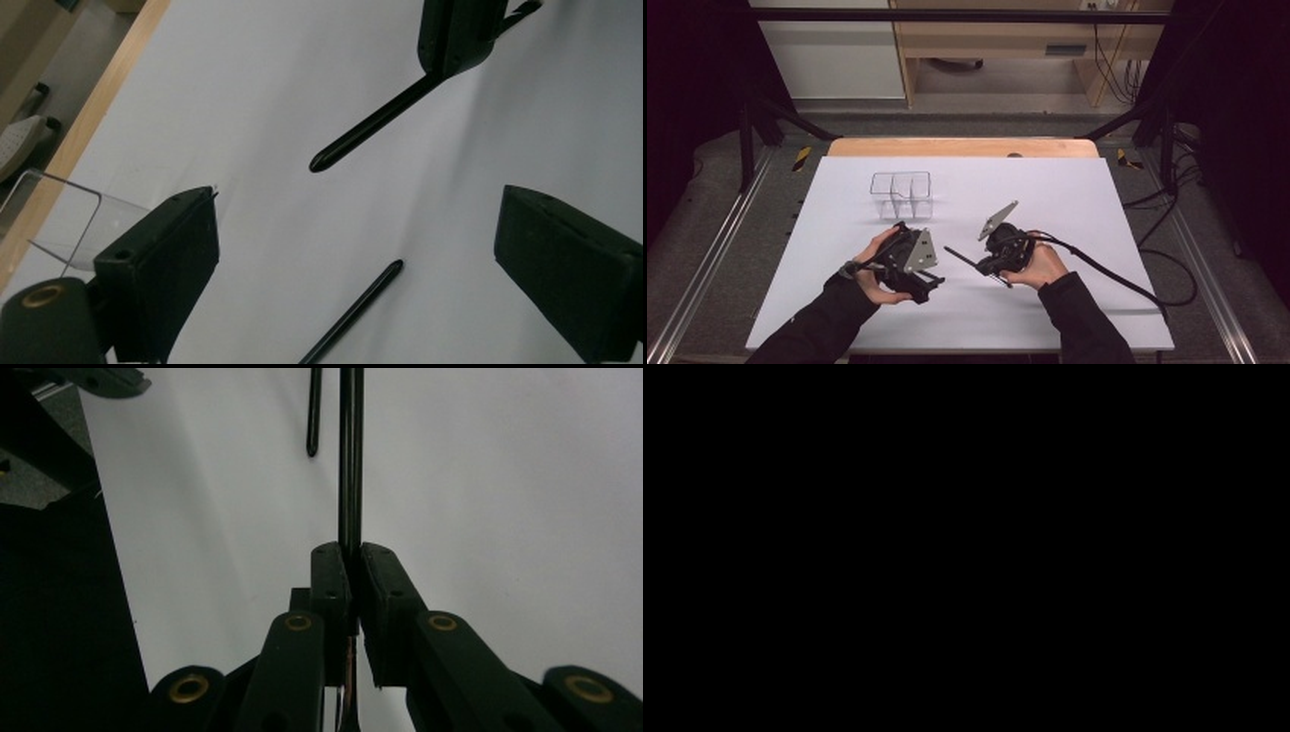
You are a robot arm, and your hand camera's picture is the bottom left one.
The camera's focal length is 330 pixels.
Input: Which is nearer to the camera, would you say: the thin black rod at (x=349, y=459) or the surface at (x=619, y=517)?
Output: The thin black rod at (x=349, y=459) is in front.
Input: What's the as-the-crow-flies distance from the surface at (x=187, y=625) to the thin black rod at (x=349, y=459) in centimeters? No need to be exact.
Output: Looks like 15 cm.
Input: Depth estimate for the surface at (x=96, y=538), please. Give it in centimeters. No need to be exact.
Output: Estimated at 25 cm.
Input: How far does the camera sit from the surface at (x=187, y=625) in centimeters? No need to be exact.
Output: The depth is 19 cm.
Input: Where along the depth axis is the surface at (x=611, y=508), counting from the camera in centimeters? No need to be exact.
Output: Depth: 17 cm.
Input: distance camera the surface at (x=490, y=579)
Give it in centimeters. No need to be exact.
Output: About 17 cm from the camera.
Input: Give me the range from the camera to the surface at (x=507, y=548). Give it in centimeters. No need to be exact.
Output: Looks like 17 cm.
Input: Estimate the camera's range to the surface at (x=464, y=593). Give it in centimeters. No need to be exact.
Output: Close to 17 cm.
